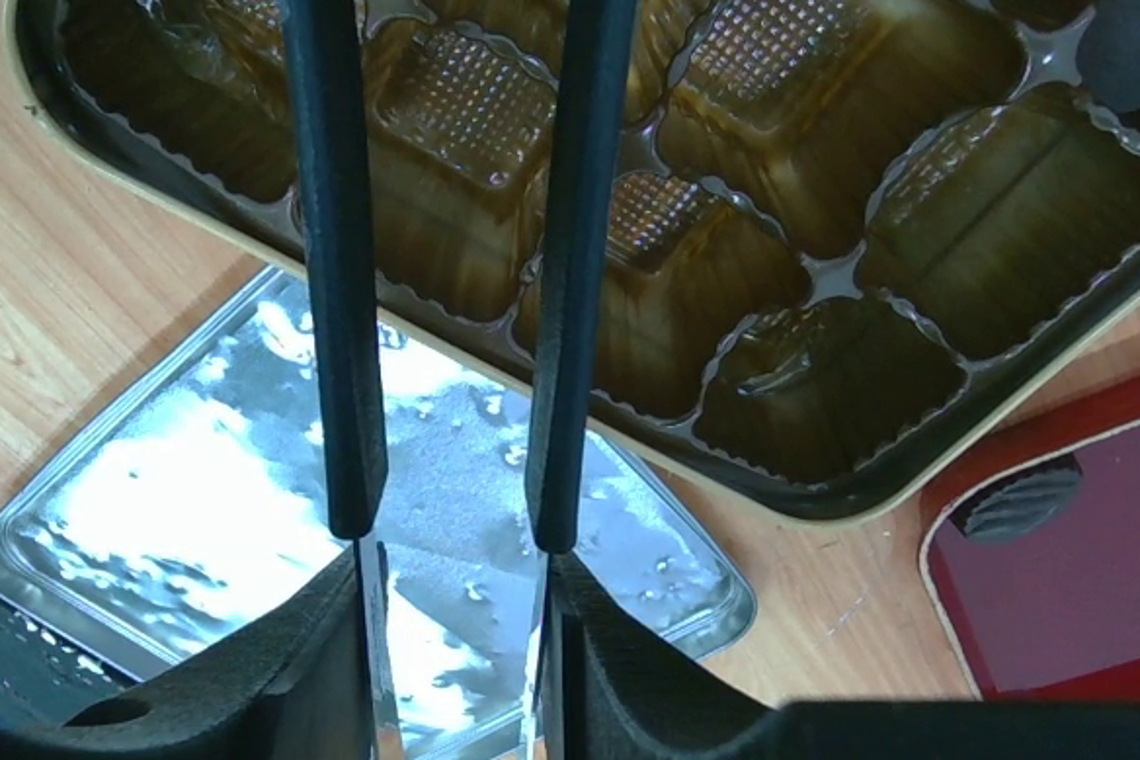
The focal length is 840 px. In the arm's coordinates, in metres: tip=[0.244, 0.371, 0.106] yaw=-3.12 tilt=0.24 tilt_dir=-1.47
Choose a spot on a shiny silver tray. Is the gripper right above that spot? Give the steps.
Shiny silver tray: pixel (159, 538)
Where the gripper would land: (478, 336)
Offset right in the image ≈ -0.101 m
Offset up in the image ≈ -0.073 m
Image right, in the arm's axes = (cos(yaw), sin(yaw)) = (cos(-3.12), sin(-3.12)) = (-1.000, -0.022)
Image up, in the arm's axes = (-sin(yaw), cos(yaw)) = (0.022, -1.000)
Move = offset right · image right + offset up · image up = -0.101 · (-1.000, -0.022) + (-0.073) · (0.022, -1.000) = (0.099, 0.075) m
New position = tip + move = (0.244, 0.371) + (0.099, 0.075) = (0.343, 0.446) m
Distance to move = √(0.099² + 0.075²) = 0.124 m
Lined up (within 0.02 m)? 0.124 ≥ 0.02, so no
